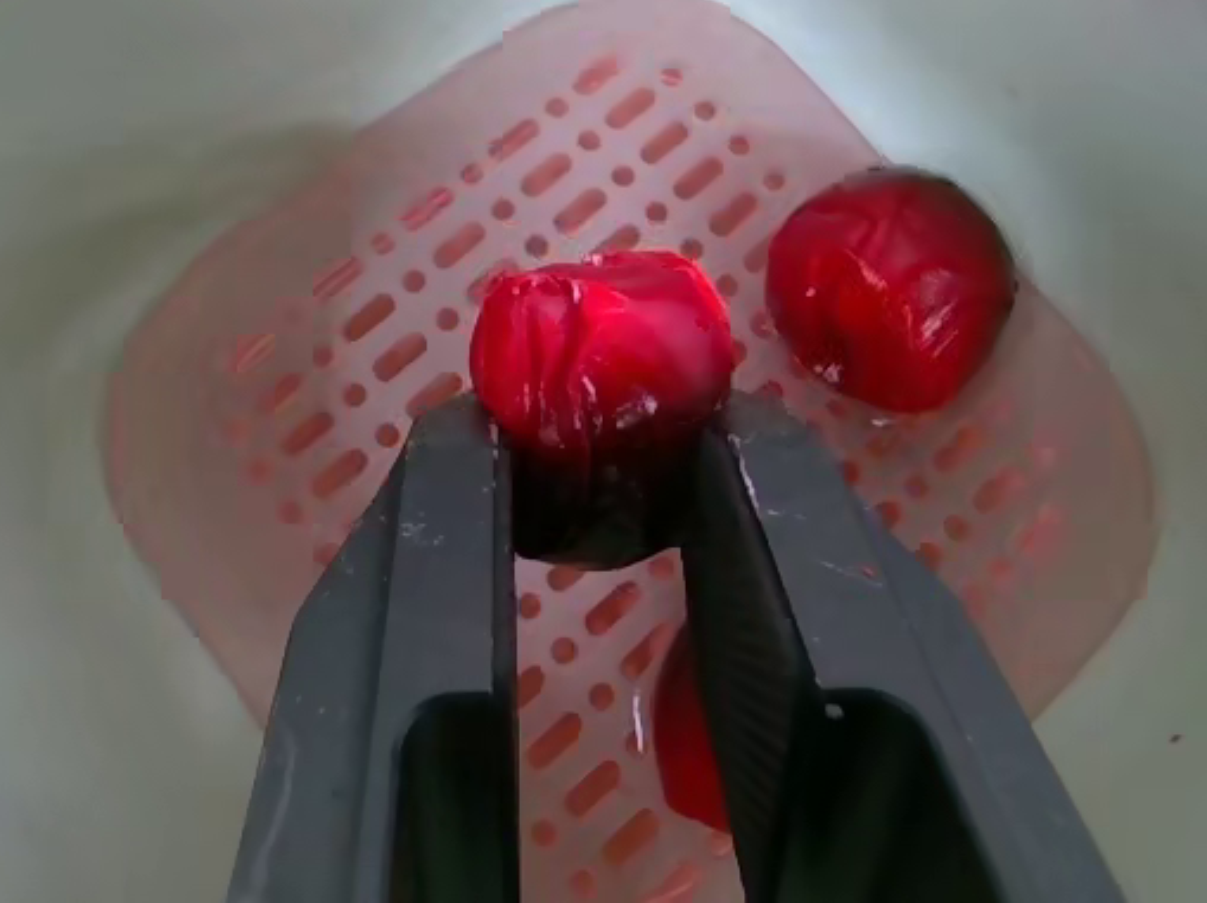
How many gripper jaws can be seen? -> Two jaws
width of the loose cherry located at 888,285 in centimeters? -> 3.1
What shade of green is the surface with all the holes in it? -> It's pink, not green.
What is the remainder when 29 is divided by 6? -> The remainder is 5.
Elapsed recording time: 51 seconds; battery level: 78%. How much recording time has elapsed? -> 51 seconds
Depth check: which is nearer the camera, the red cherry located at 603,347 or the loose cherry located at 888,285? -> red cherry
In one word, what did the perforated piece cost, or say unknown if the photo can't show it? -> Unknown
